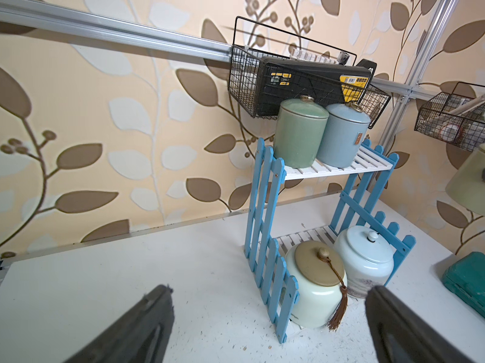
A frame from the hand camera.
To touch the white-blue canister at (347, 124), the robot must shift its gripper 13 cm right, 2 cm up and 27 cm forward.
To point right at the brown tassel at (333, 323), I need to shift 12 cm right and 31 cm down.
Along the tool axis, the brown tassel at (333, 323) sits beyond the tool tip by 16 cm.
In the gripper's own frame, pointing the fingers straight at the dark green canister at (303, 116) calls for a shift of 5 cm right and 3 cm up.
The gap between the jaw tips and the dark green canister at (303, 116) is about 25 cm.
